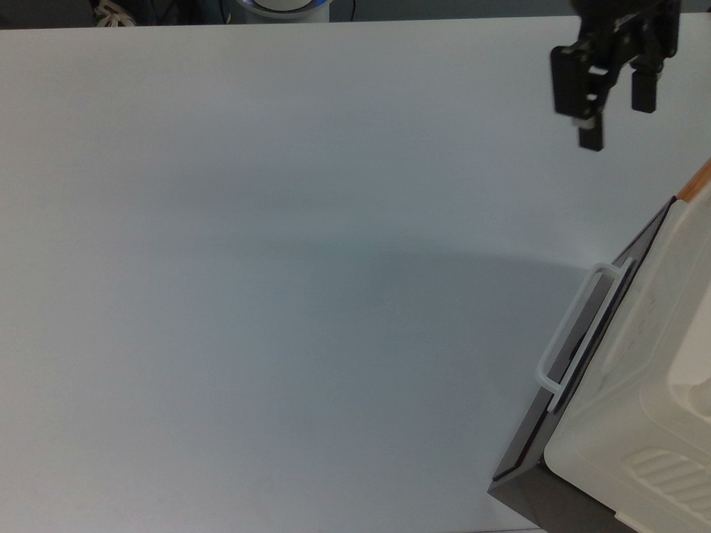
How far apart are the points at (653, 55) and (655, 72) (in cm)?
2.8
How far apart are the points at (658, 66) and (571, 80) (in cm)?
11.5
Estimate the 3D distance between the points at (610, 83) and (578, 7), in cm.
6.7
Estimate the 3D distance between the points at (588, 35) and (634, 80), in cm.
10.4
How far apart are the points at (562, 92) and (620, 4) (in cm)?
7.8
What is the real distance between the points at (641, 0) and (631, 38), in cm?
3.8
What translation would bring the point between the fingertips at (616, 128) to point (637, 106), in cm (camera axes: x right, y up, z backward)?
2.5, 2.3, -1.2
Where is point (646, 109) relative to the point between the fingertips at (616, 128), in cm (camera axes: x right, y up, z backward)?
3.1, 1.9, -0.7
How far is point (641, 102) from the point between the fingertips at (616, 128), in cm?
3.7
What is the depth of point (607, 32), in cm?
52.7
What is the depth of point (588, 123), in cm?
56.6
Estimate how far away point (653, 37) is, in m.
0.56
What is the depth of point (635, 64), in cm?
59.8
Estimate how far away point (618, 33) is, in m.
0.53
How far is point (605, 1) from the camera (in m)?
0.51
